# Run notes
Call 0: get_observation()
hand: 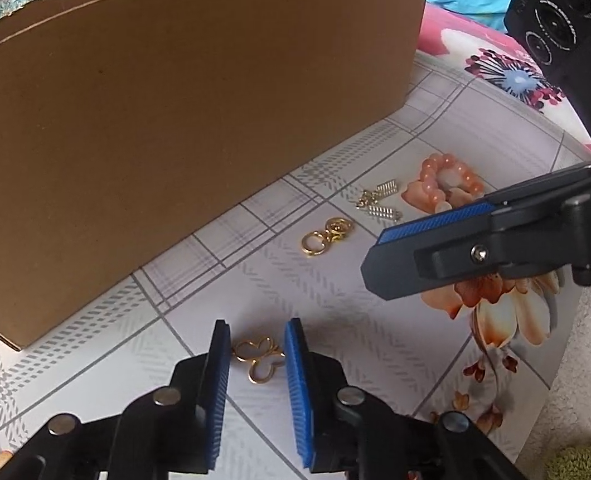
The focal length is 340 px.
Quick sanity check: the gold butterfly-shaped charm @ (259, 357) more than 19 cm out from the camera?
no
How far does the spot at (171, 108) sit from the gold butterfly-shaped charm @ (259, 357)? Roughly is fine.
10 cm
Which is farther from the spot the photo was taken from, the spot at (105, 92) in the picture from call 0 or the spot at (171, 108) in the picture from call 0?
the spot at (171, 108) in the picture from call 0
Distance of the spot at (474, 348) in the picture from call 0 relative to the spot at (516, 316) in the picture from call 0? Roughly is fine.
3 cm
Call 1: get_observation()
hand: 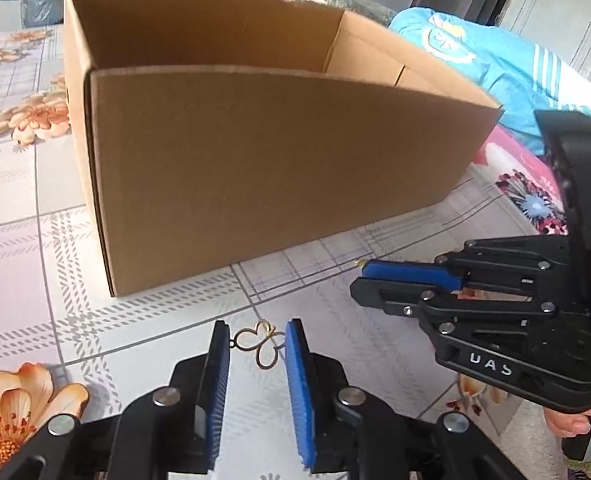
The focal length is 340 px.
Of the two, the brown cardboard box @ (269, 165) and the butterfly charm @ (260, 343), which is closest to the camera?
the brown cardboard box
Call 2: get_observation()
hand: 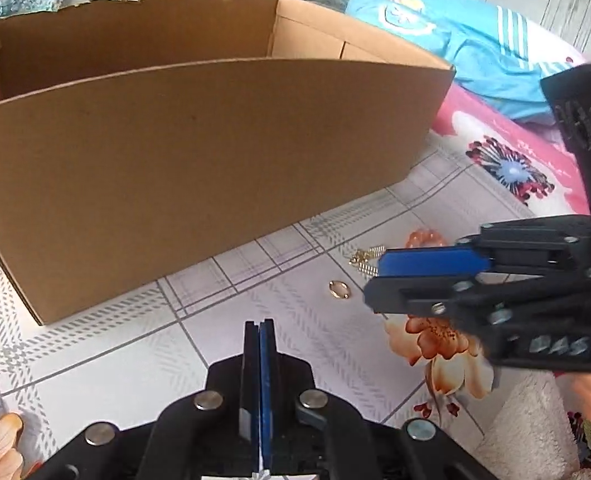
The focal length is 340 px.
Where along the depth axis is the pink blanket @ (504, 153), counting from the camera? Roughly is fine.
36 cm
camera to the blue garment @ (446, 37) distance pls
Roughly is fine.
55 cm
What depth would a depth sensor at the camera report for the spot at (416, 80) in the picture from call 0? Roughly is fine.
27 cm
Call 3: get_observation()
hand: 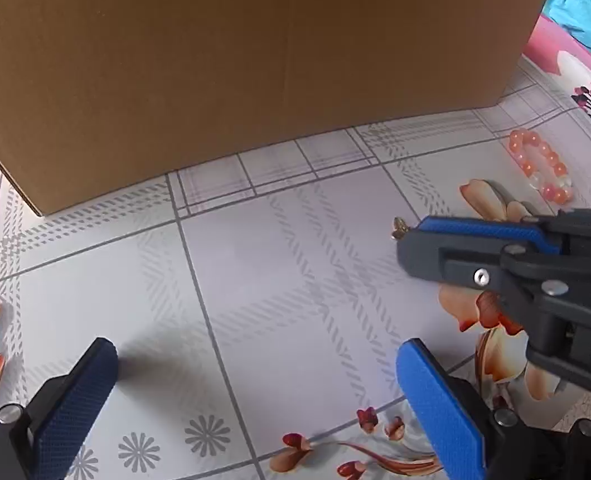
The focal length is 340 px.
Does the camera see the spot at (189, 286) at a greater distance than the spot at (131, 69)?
yes
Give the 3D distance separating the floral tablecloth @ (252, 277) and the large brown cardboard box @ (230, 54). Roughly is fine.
8 cm
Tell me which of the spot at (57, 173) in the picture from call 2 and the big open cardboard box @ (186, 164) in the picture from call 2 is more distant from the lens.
the big open cardboard box @ (186, 164) in the picture from call 2
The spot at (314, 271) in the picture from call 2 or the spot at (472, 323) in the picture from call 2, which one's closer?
the spot at (472, 323) in the picture from call 2
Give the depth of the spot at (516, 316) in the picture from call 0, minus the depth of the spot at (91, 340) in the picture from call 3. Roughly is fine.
3 cm
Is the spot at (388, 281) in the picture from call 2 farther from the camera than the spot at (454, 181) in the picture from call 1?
no
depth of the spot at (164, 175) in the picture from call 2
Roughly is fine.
12 cm
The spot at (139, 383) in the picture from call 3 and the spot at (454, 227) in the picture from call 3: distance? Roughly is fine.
13 cm
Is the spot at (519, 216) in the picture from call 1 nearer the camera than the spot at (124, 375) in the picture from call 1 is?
no
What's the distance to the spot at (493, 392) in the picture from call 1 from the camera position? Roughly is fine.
19 cm
